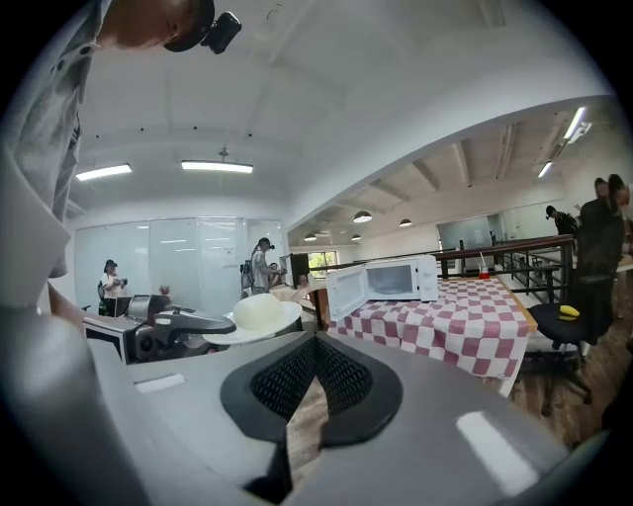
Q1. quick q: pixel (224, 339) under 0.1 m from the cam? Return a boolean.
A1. False

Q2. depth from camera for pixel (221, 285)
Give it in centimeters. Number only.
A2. 287.1

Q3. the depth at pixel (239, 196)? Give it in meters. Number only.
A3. 3.260

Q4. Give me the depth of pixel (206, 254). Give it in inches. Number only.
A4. 110.1

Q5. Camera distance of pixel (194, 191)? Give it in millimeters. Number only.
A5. 2709

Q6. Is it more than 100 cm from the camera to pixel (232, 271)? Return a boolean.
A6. True

